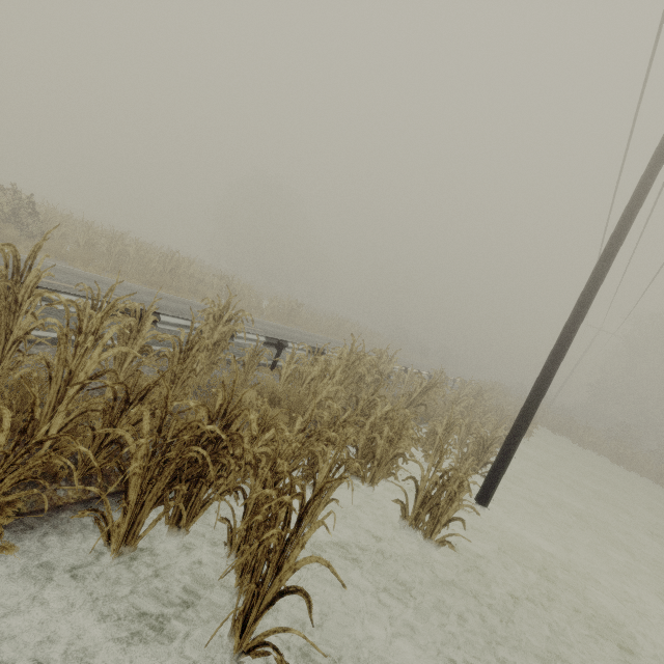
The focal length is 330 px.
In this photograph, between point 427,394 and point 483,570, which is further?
point 427,394

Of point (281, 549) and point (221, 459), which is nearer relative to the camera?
point (281, 549)

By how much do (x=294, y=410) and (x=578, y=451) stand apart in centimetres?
2843

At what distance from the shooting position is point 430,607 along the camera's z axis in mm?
4293

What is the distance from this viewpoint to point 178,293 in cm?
1691

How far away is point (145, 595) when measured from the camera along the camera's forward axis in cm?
299

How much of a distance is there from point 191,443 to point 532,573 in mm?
6865

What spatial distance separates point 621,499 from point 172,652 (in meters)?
21.7

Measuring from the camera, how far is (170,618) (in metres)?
2.89

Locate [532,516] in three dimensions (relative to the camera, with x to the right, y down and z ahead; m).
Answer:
(5.61, 5.14, 9.27)

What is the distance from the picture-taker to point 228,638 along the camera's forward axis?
8.95ft

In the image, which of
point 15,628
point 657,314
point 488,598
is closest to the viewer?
point 15,628

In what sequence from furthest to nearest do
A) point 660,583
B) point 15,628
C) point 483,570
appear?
1. point 660,583
2. point 483,570
3. point 15,628

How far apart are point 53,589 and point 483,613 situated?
5109mm

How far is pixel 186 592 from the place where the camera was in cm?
315

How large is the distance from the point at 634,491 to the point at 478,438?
19.2m

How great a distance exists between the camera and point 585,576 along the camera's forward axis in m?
7.05

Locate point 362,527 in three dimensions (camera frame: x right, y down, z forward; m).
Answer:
(0.49, 3.12, 5.30)

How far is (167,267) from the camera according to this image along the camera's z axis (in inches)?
653

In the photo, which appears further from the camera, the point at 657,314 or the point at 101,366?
the point at 657,314

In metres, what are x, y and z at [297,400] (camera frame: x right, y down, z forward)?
(-0.68, 1.36, 6.52)
